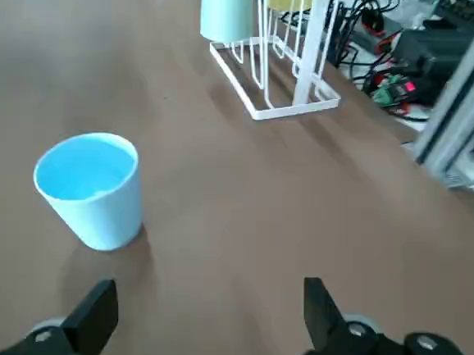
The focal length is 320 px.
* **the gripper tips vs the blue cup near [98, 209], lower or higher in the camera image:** lower
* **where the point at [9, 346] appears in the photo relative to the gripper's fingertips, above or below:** below
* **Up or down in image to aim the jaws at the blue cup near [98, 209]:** up
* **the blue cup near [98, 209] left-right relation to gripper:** left
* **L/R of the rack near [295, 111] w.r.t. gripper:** right
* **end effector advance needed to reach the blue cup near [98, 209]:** 86 millimeters
